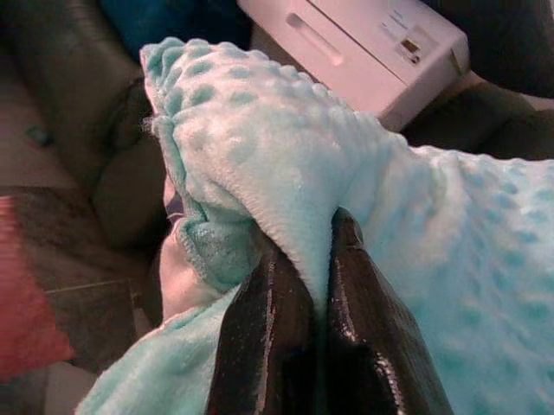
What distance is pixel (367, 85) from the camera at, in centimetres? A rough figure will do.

about 56 cm

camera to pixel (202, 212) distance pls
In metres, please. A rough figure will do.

about 0.11 m

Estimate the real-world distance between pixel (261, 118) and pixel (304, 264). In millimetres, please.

about 48 mm

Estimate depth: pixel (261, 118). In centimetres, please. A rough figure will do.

about 10 cm

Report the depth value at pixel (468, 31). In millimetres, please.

about 558 mm

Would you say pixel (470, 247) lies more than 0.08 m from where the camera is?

yes

